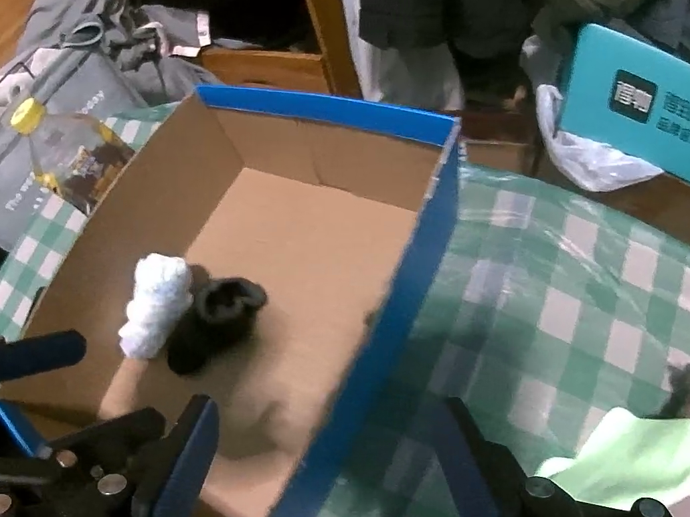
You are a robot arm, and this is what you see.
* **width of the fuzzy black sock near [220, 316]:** 4.7 cm
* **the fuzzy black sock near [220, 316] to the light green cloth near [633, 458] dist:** 30.9 cm
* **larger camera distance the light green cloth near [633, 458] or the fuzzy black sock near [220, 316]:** the fuzzy black sock
